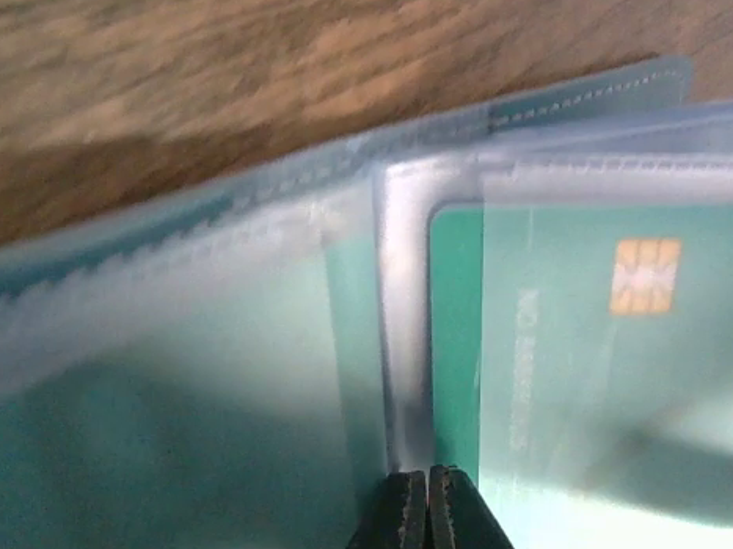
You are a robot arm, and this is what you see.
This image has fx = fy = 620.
Q: what depth is the surface at (625,303) at
(in millimeters) Number only.
A: 83
Q: what depth is the surface at (435,196) at
(in millimeters) Number only.
A: 77
Q: what depth is the surface at (225,80) at
(in millimeters) Number only.
A: 65
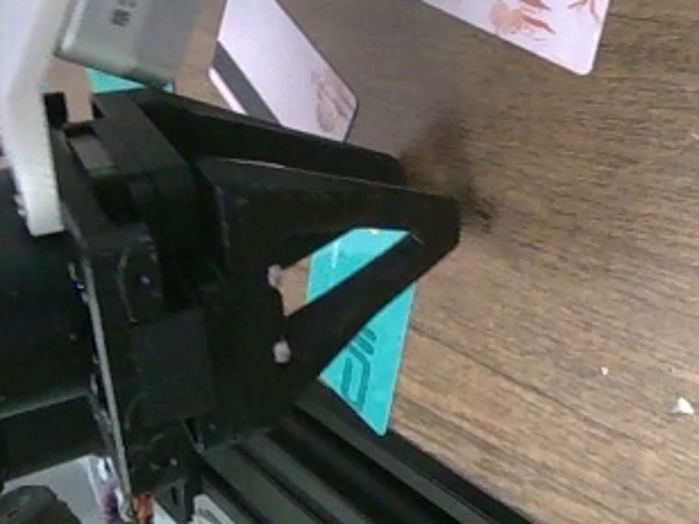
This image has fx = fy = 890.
Q: what depth is the surface at (30,518) at
(in millimeters) Number only.
A: 92
Q: what depth is the surface at (641,404) at
(in millimeters) Number only.
A: 215
Q: what depth is the surface at (543,441) at
(in millimeters) Number only.
A: 248
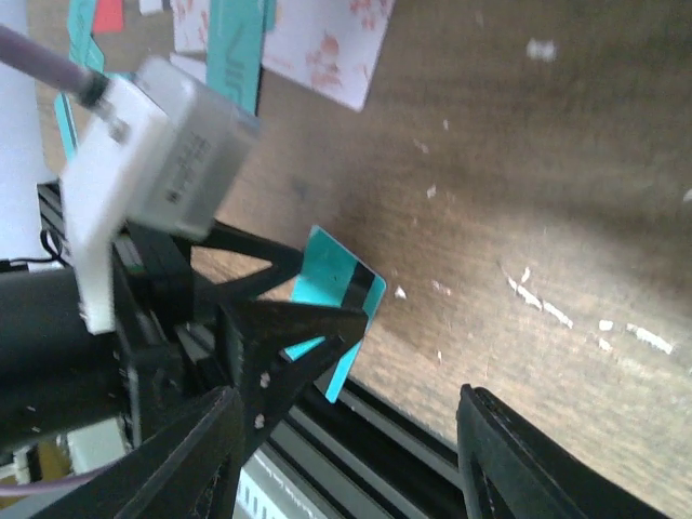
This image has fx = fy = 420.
Q: what depth is the surface at (496,18) at
(in millimeters) Number only.
A: 140
Q: what depth is the surface at (335,279) at
(in millimeters) Number only.
A: 216
Q: what depth is the surface at (486,374) at
(in millimeters) Number only.
A: 167
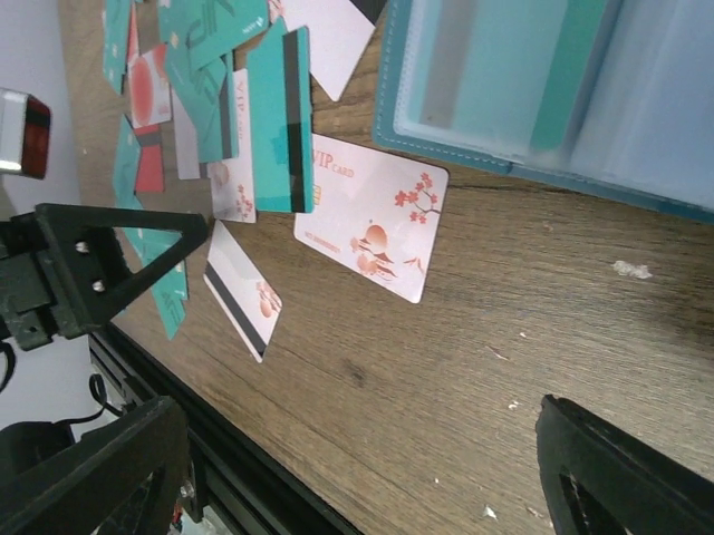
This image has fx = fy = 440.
Q: what depth is the surface at (582,50) at
(in millimeters) Number only.
A: 109
Q: what depth is the surface at (179,317) at
(in millimeters) Number only.
A: 367
Q: what depth is the surface at (302,352) at
(in millimeters) Number only.
A: 240
